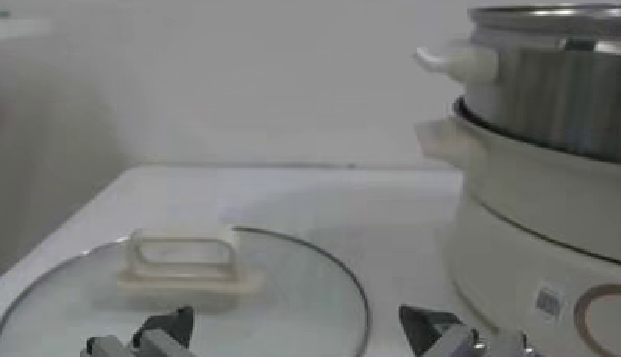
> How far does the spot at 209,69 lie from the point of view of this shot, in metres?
0.695
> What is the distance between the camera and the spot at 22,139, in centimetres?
73.8
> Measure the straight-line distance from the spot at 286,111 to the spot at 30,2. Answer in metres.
0.378
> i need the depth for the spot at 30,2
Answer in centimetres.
67.1
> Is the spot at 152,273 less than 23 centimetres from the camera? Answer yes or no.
no
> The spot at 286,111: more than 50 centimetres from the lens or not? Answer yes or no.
yes
